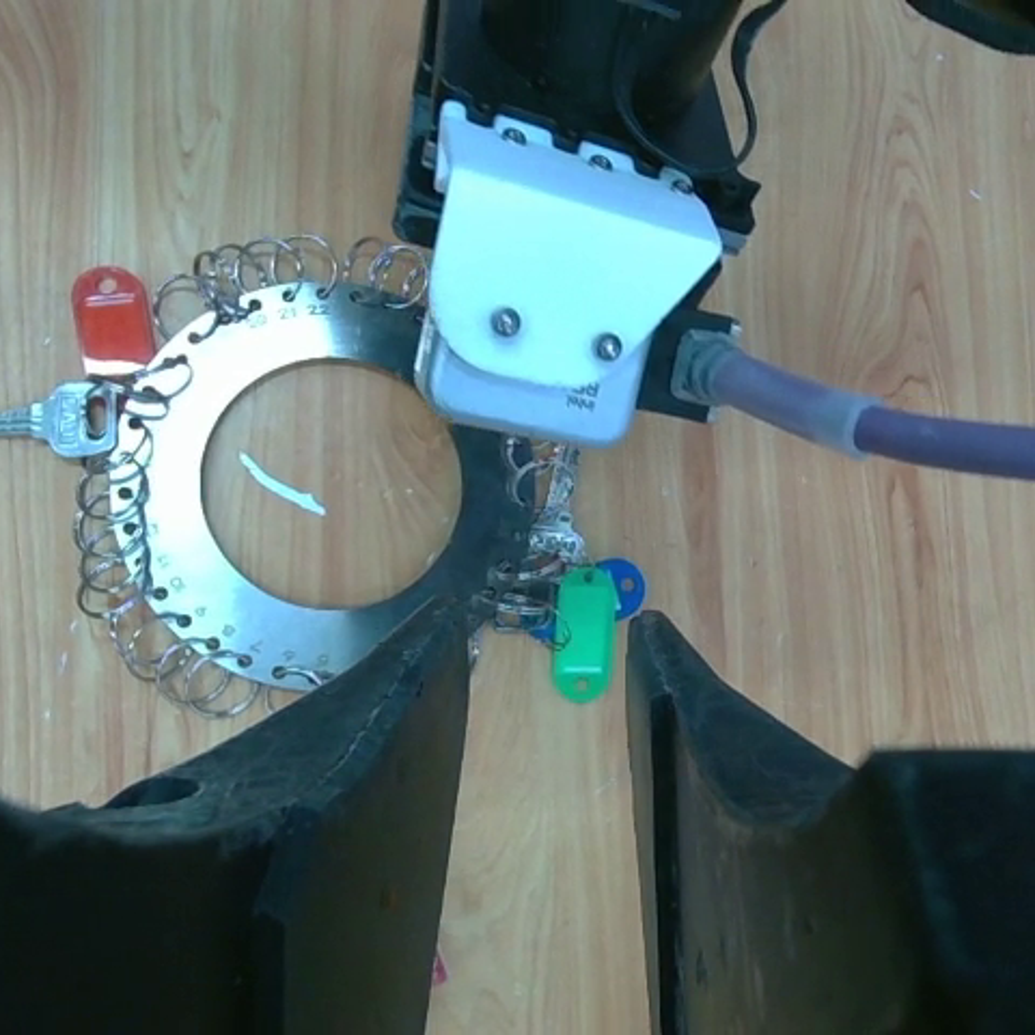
**Could you tell me the width of the red tag seen at (111, 307)?**
2.3 cm

